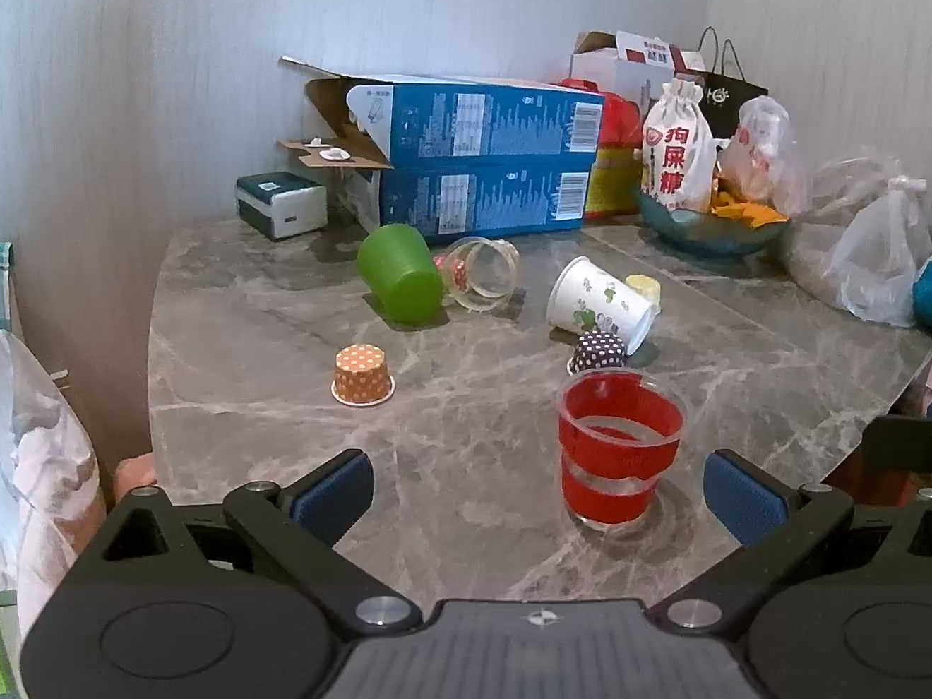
Q: If this photo were rotated a quarter turn counterclockwise, would the white paper cup seen at (586, 300) end up above or below the green cup seen at (394, 258)?
A: above
Q: Printing this photo line by line beginning at the top, would the orange dotted cup seen at (362, 383) start printing earlier than the green cup seen at (394, 258)?
A: no
Q: If your eyes travel down the frame, which of the orange dotted cup seen at (362, 383) or the green cup seen at (394, 258) is the final one they meet?
A: the orange dotted cup
Q: Imagine looking back at the camera from the far side of the scene. Would the green cup seen at (394, 258) be on your left or right compared to the white paper cup seen at (586, 300)?
A: right
